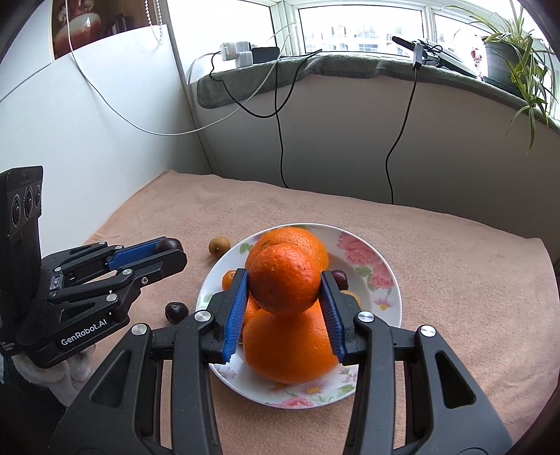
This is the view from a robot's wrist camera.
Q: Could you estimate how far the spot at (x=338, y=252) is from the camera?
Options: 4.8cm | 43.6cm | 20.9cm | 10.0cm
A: 20.9cm
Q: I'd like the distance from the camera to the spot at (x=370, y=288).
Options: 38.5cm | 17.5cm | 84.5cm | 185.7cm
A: 17.5cm
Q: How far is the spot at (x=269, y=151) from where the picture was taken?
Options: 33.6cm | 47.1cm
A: 47.1cm
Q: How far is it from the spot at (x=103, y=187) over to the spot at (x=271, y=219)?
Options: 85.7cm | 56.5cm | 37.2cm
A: 37.2cm
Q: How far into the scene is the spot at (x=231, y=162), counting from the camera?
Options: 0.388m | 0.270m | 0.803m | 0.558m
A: 0.558m
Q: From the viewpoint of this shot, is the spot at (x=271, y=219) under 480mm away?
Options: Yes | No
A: Yes
